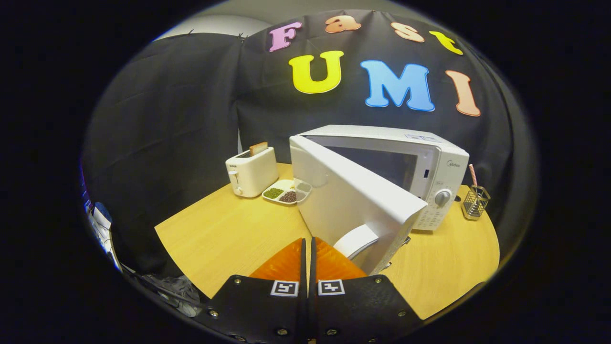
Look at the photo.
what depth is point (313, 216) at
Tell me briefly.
From where the picture was taken, point (313, 216) is about 301 millimeters away.
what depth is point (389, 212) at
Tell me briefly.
From where the picture was taken, point (389, 212) is about 102 millimeters away.
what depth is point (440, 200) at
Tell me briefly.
From where the picture was taken, point (440, 200) is about 246 millimeters away.
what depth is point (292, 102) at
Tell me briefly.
From where the picture was taken, point (292, 102) is about 775 millimeters away.
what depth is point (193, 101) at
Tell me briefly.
From where the picture was taken, point (193, 101) is about 619 millimeters away.
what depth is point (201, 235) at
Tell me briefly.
From where the picture was taken, point (201, 235) is about 375 millimeters away.
